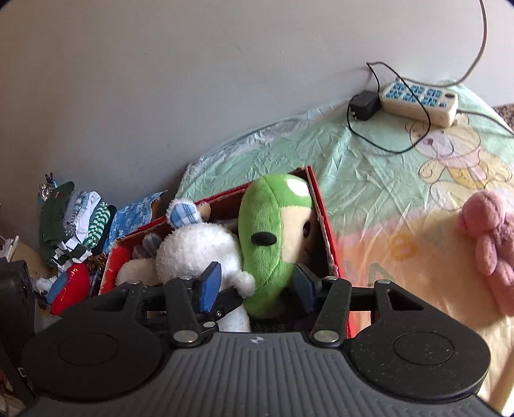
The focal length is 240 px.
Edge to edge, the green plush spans 2.2in.
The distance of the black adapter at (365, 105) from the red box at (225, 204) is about 13.7in.
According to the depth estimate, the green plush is 7.2in from the camera.
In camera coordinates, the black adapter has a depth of 16.0in.
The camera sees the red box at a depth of 10.1in.
